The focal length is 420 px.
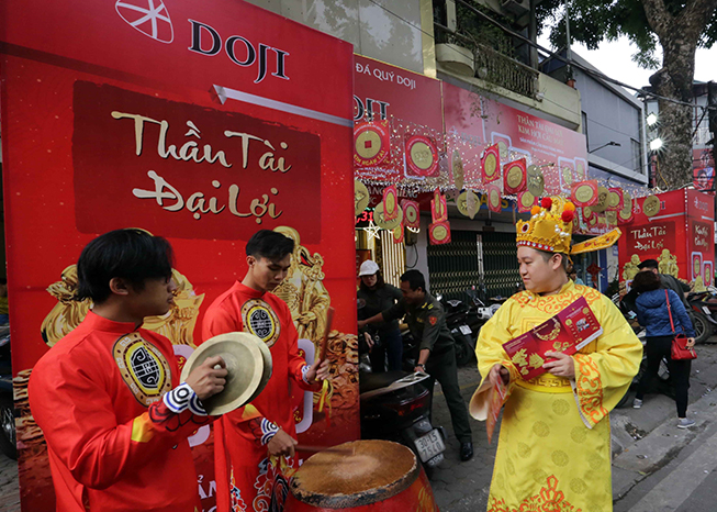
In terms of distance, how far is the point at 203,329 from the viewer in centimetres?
229

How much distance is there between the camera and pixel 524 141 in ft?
35.2

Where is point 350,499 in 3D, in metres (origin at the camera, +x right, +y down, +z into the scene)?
(-0.03, 0.99, 1.69)

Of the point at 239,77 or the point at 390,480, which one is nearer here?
the point at 390,480

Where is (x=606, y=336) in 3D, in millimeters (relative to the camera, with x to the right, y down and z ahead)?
(1278, 415, 2153)

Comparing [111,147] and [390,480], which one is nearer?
[390,480]

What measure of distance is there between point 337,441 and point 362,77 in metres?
6.53

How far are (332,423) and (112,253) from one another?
229cm

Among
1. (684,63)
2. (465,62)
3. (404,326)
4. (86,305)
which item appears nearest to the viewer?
(86,305)

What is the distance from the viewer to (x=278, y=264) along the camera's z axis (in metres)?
2.25

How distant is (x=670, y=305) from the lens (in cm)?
476

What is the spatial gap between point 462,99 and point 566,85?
5339mm

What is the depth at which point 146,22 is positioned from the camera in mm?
2321

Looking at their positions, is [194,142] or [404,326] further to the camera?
[404,326]

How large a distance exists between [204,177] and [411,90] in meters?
6.84

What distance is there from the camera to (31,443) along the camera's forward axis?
6.44 ft

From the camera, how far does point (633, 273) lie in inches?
427

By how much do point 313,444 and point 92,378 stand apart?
2.10m

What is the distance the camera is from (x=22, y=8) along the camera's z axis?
1.94 m

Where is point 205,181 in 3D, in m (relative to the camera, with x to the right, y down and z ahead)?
(-0.93, -0.45, 2.53)

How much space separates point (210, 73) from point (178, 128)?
42cm

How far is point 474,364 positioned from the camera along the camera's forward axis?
7440mm

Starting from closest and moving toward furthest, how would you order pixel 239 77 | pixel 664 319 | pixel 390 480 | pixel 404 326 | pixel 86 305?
pixel 390 480, pixel 86 305, pixel 239 77, pixel 664 319, pixel 404 326
